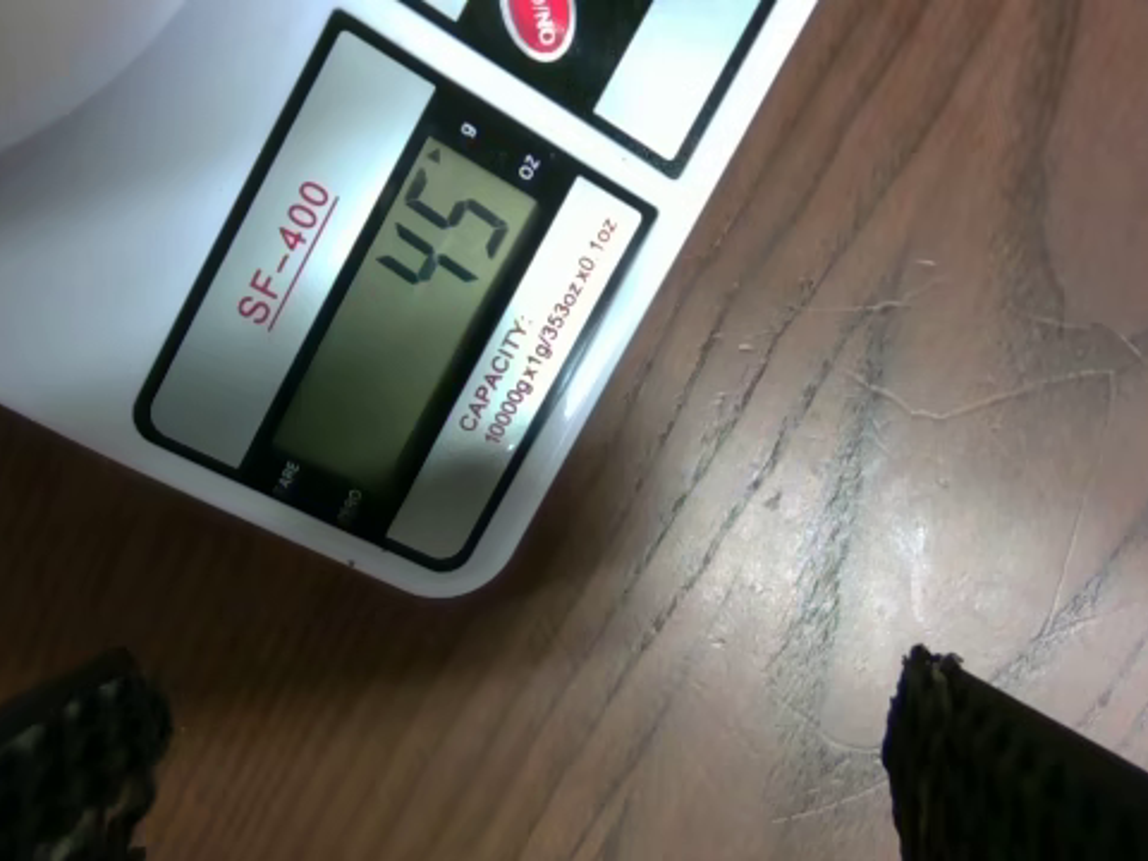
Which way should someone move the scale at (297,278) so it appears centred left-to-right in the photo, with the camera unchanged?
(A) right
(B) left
(A)
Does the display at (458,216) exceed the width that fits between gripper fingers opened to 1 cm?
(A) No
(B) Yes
(B)
